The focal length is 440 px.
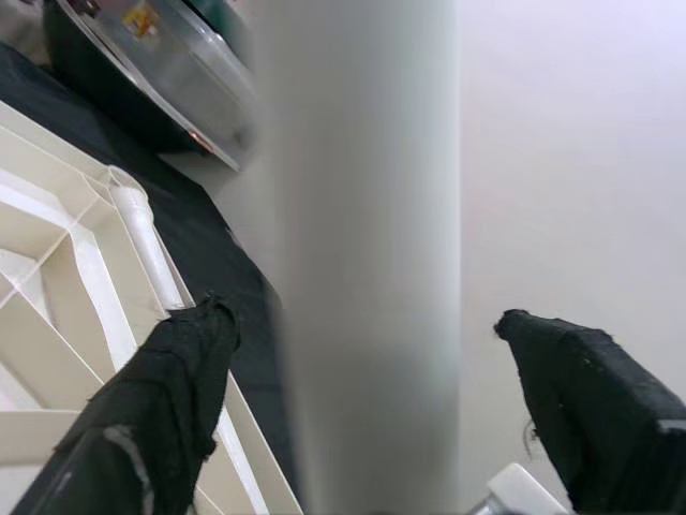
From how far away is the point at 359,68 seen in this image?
0.075 meters

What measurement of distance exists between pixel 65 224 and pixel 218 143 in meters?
0.579

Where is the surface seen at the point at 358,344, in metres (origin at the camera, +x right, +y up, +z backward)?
(0.002, -0.017, -0.086)

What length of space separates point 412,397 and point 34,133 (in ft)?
1.457

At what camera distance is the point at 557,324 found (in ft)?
0.282

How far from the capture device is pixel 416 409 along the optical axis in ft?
0.296

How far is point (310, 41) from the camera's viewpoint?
0.246 feet

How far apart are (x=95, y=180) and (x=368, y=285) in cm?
41.4

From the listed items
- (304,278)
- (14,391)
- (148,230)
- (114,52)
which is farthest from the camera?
(114,52)

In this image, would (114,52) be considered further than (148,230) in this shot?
Yes

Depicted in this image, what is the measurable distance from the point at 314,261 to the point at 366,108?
3.0 centimetres

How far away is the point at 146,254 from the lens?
359mm

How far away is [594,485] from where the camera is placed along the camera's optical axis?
0.070 meters

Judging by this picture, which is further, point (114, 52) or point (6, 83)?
point (114, 52)

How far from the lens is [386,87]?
0.076m

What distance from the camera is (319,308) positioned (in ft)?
0.287

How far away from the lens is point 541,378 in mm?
86

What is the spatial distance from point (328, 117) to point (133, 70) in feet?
2.437

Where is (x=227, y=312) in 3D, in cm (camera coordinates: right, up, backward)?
(-2.6, -1.2, -9.3)

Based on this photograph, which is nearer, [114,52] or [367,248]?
[367,248]

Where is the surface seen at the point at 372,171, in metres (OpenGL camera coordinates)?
(0.004, 0.016, -0.079)

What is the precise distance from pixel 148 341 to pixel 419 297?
0.050 meters

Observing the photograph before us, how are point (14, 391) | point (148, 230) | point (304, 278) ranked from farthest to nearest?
point (148, 230) → point (14, 391) → point (304, 278)
